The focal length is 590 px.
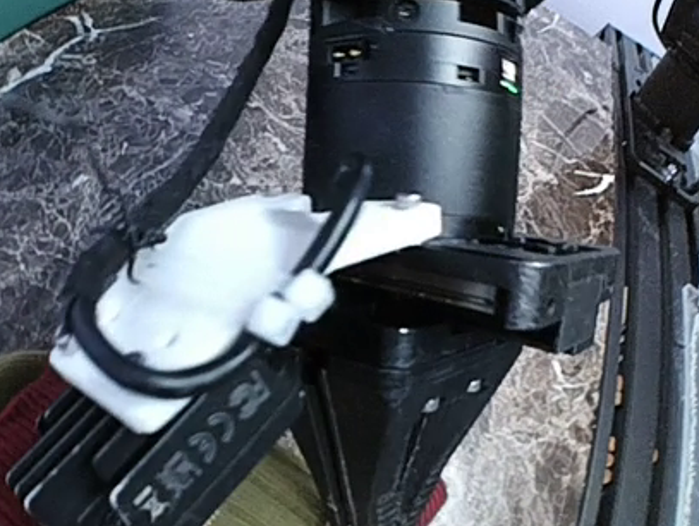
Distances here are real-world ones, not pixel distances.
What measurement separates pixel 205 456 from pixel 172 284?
31 millimetres

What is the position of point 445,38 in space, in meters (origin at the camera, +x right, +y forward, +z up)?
(0.021, 0.120, 0.048)

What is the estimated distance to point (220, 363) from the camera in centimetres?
8.6

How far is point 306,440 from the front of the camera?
0.495 feet

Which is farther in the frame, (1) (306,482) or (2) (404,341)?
(1) (306,482)

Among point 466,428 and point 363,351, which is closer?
point 363,351

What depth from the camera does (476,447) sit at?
0.737ft

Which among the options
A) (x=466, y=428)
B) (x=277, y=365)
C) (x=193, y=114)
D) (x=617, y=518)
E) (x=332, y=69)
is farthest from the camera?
(x=193, y=114)

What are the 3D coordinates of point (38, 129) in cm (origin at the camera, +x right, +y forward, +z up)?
(-14.5, 24.8, 6.6)

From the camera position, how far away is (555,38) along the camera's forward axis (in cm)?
51.6

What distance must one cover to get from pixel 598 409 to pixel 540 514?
6.7cm

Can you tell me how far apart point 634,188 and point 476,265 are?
345mm

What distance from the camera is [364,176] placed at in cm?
10.6

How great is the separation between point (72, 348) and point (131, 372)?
0.020 metres

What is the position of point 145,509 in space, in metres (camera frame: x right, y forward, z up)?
(-0.032, 0.083, -0.039)

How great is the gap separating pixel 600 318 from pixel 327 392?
0.213 metres

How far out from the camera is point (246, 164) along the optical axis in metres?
0.276

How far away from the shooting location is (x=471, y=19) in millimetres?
123

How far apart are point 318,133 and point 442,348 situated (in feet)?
0.183

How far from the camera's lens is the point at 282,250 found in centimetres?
10.1

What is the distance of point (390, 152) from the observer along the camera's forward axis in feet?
0.405

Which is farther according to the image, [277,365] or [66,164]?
[66,164]

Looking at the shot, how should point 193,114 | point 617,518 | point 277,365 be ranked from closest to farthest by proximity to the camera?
point 277,365
point 617,518
point 193,114
